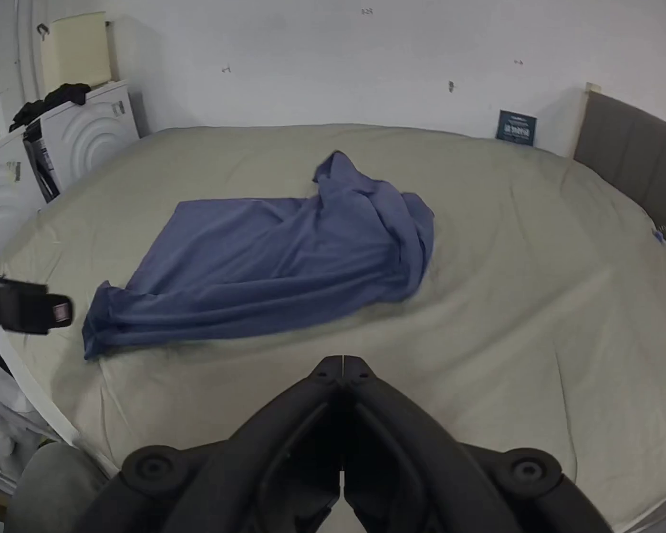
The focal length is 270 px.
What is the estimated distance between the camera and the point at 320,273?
33.0 cm

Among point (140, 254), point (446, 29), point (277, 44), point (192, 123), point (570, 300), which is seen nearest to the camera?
point (570, 300)

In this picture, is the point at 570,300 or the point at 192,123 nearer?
the point at 570,300

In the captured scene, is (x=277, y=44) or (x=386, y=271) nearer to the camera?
(x=386, y=271)

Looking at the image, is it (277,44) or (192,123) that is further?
(192,123)

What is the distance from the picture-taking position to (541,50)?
603 millimetres

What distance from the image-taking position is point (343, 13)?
0.72 metres

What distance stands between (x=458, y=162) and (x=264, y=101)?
2.894ft

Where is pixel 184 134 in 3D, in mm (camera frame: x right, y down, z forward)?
(-677, -574, 1004)

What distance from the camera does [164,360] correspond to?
0.889 feet

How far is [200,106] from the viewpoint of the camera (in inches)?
43.02

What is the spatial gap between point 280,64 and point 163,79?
0.69 metres

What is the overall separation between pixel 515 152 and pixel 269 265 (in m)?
0.90

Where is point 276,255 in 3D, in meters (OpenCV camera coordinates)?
(-0.077, -0.015, 0.366)

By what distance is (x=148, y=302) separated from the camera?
0.30m

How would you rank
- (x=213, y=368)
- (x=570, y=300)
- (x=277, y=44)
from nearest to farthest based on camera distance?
(x=213, y=368)
(x=570, y=300)
(x=277, y=44)

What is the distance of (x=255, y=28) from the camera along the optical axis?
806 millimetres

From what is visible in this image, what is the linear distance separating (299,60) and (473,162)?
2.629 ft

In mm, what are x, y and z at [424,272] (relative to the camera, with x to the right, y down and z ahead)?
(123, 9, 352)

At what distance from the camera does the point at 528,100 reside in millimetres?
764

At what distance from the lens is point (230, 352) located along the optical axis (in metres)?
0.28

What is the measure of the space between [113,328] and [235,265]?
0.643 ft

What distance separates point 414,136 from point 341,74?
409mm
